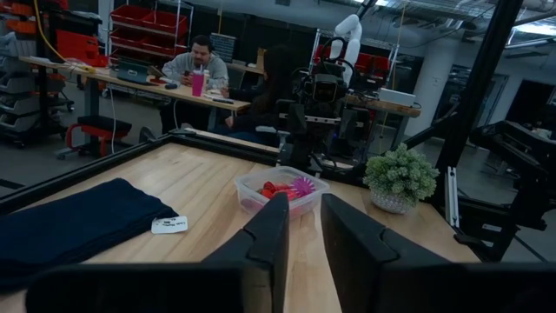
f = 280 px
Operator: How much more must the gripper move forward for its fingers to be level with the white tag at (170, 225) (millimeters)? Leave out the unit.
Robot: 266
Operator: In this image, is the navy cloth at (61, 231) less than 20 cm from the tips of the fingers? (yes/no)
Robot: no
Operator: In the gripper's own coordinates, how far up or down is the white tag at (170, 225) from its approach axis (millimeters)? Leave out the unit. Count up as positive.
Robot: -183
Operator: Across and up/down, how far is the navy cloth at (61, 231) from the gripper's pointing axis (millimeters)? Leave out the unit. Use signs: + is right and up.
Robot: [-283, -148]
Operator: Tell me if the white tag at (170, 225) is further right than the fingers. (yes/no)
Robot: no
